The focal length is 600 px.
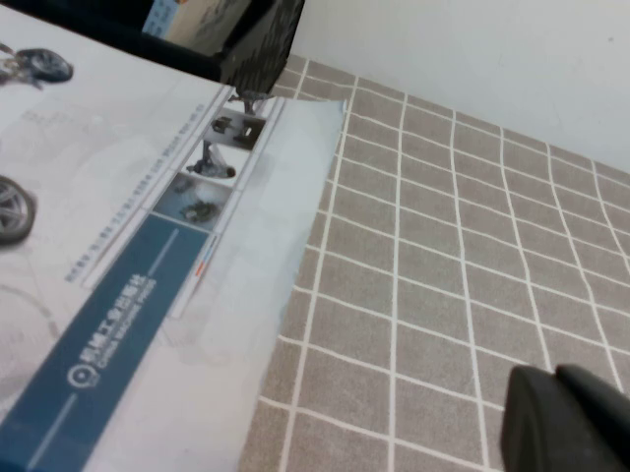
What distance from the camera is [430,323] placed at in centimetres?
35.9

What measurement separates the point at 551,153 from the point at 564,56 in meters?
0.093

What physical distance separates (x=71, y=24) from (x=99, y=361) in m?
0.187

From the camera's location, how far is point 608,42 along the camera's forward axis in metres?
0.525

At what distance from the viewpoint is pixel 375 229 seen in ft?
1.350

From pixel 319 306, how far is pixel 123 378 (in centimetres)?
18.1

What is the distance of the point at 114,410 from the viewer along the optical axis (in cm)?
15.9

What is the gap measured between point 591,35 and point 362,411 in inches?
16.24

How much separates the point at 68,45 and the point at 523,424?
250mm

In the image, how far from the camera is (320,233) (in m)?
0.389

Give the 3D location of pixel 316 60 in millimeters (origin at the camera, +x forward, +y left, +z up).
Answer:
(575, -3, 182)

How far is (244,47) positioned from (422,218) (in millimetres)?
188

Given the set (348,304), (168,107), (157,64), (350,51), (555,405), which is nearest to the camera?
(555,405)

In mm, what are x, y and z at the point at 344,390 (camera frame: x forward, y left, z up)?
(301, -16, -72)

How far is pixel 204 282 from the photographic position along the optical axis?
0.201 m

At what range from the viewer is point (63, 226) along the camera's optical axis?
19.7 cm

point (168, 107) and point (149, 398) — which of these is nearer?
point (149, 398)

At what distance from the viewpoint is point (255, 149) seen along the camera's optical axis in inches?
9.76

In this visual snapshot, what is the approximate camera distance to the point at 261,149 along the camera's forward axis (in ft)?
0.816

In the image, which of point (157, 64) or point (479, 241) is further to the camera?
point (479, 241)

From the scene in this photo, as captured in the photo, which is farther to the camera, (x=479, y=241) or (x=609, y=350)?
(x=479, y=241)

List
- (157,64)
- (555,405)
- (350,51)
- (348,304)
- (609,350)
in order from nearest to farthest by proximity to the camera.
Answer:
(555,405), (157,64), (348,304), (609,350), (350,51)

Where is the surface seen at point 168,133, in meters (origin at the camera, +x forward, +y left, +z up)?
(0.244, 0.059, 0.047)
